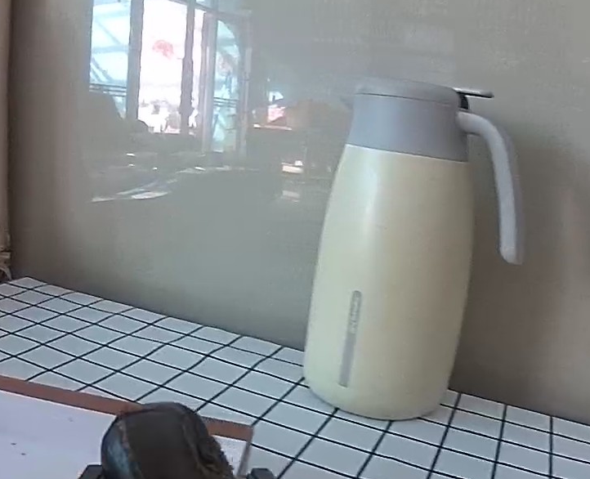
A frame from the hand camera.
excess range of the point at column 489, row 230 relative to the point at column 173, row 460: 0.459 metres
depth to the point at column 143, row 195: 0.733 metres
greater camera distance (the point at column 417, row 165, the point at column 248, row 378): The point at column 248, row 378
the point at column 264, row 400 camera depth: 0.510 metres
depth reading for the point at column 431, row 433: 0.481 metres
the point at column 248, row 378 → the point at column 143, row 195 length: 0.293 metres
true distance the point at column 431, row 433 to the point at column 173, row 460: 0.402 metres
